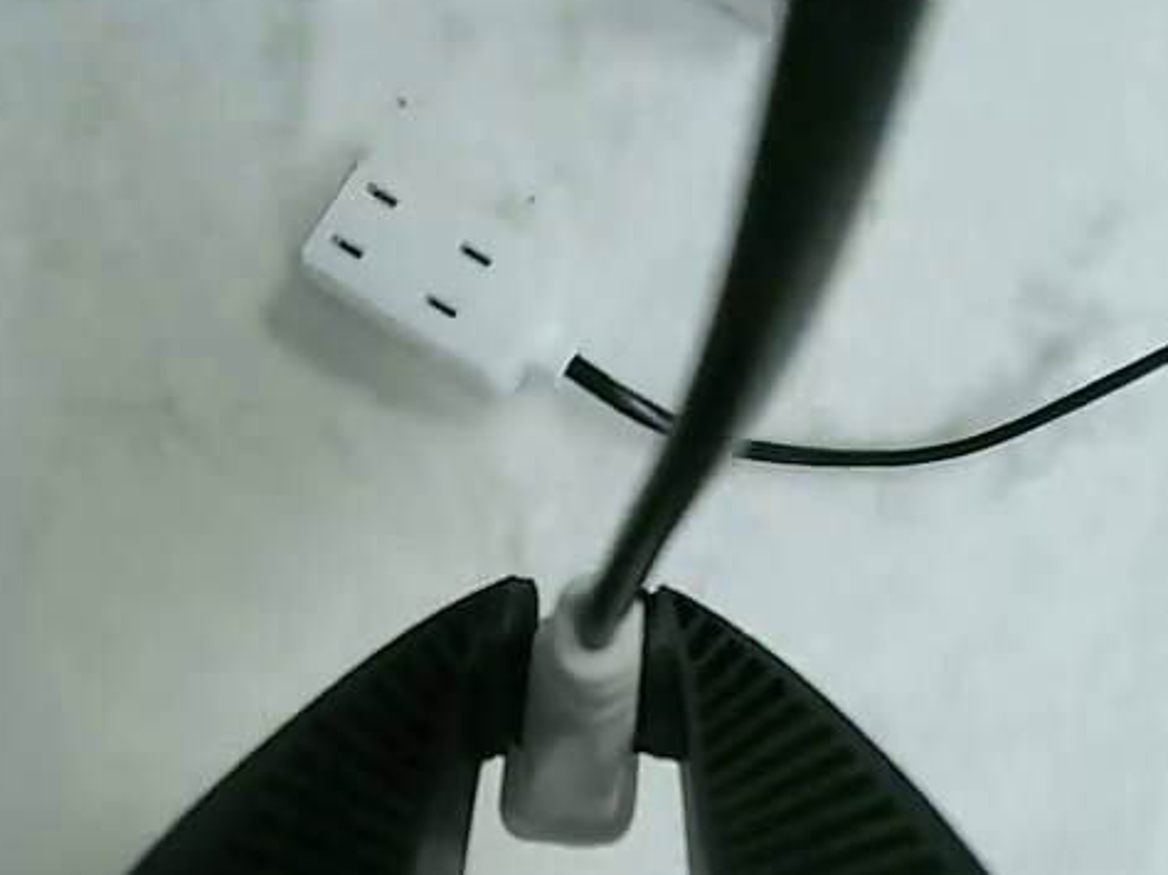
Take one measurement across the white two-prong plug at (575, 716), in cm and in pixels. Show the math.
Actual size ≈ 1.2 cm
Opposite edges: (528, 707), (634, 728)
Size in the image = √((634 - 528)² + (728 - 707)²) = 108 px
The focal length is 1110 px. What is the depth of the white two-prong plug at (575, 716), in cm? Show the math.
Distance = focal length · actual size / size in the image = 1110 · 1.2 / 108 = 12.3 cm
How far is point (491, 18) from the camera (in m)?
0.235
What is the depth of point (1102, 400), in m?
0.223
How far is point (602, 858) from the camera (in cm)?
21.4
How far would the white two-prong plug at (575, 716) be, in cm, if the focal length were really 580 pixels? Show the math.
Distance = focal length · actual size / size in the image = 580 · 1.2 / 108 = 6.4 cm
